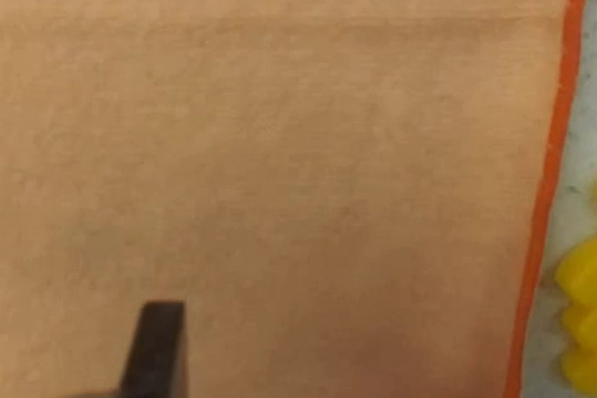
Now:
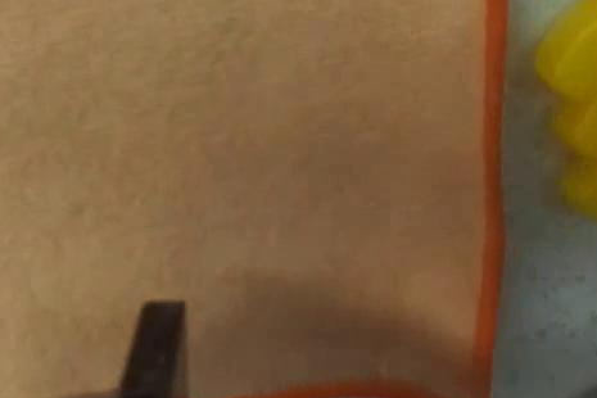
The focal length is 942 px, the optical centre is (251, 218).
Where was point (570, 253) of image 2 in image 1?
out of view
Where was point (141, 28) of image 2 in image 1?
[286, 201]
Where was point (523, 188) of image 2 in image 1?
[535, 360]
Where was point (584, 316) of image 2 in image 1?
out of view
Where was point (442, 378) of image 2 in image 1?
out of view
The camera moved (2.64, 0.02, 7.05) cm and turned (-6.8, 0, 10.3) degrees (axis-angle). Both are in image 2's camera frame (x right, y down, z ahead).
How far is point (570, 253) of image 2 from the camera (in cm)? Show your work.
Same point in image 1: out of view, so can't triangulate
Depth by eye ≈ 21.5 cm
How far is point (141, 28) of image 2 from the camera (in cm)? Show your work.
Same point in image 1: (286, 201)
Lens distortion: small
Corrected for the turn = (286, 201) rotated by (6.8, 0, -10.3) degrees = (273, 83)
Disparity in x = 273 - 141 = 132 px
Pixels from centre = 273 - 251 = 22 px
Depth = (focal length * move right - pixels from centre * move ahead) / disparity = (942 * 2.64 - 22 * 7.05) / 132 = (2486.88 - 155.1) / 132 = 2331.78 / 132 = 17.7 cm
